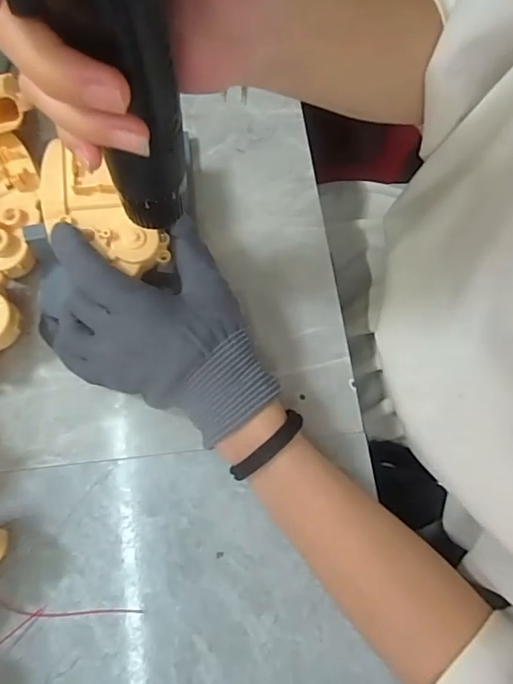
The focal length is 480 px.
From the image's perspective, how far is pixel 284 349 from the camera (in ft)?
1.096

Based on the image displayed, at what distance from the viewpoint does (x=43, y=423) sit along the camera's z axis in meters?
0.297

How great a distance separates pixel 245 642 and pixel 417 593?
0.106m

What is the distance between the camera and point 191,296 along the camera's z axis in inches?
10.54

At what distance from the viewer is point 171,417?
0.313 metres

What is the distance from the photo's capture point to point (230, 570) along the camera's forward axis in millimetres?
302

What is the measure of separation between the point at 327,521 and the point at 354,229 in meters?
0.238

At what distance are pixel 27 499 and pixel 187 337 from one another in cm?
15.0

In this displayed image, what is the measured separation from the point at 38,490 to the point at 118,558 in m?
0.065

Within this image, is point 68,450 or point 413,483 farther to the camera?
point 413,483

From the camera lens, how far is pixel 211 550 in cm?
30.2

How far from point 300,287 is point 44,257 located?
176 mm

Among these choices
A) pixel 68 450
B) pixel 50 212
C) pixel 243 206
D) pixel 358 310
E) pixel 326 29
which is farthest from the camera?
pixel 358 310

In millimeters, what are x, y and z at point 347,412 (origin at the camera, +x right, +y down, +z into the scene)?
(53, 43, 334)

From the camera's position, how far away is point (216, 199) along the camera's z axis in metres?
0.343

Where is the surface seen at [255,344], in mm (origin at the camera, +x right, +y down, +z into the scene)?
(-6, -1, 329)

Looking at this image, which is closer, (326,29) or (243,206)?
(326,29)

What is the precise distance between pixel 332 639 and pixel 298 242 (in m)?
0.248

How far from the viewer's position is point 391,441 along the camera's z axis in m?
0.381

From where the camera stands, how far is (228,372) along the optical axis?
0.271 metres

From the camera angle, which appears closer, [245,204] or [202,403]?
[202,403]

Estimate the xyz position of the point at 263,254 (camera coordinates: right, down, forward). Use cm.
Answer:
(-0.1, -6.4, 34.2)

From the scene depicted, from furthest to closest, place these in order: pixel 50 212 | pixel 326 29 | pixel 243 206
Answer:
pixel 243 206 > pixel 50 212 > pixel 326 29
